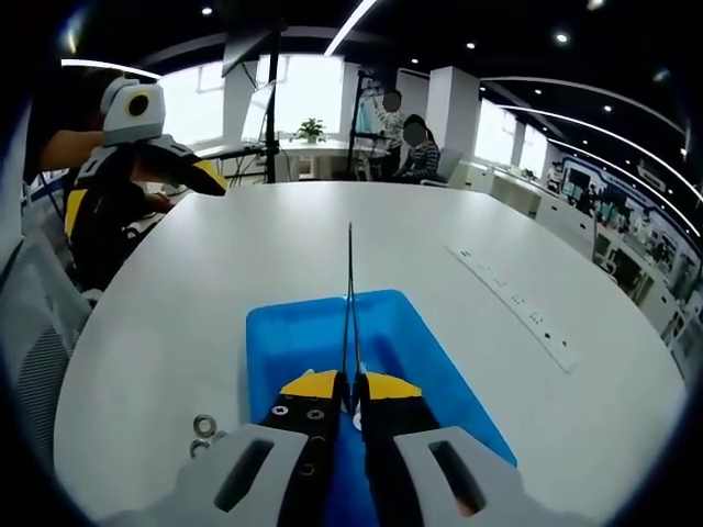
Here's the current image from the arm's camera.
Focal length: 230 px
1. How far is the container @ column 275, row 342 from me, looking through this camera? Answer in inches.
Approximately 6.5 in.
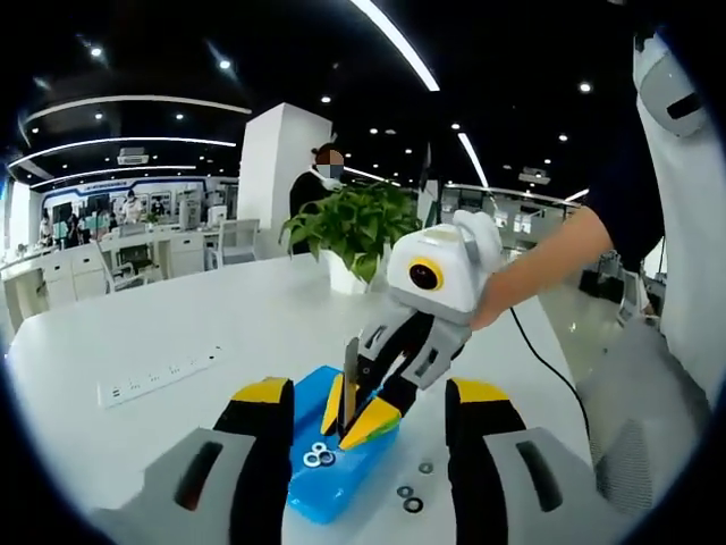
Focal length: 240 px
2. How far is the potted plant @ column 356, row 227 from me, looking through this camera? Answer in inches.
Approximately 23.2 in.
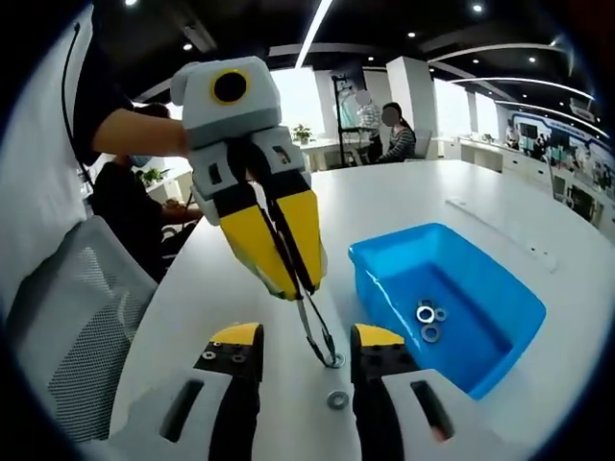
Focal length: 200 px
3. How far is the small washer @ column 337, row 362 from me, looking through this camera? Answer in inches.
Approximately 5.4 in.
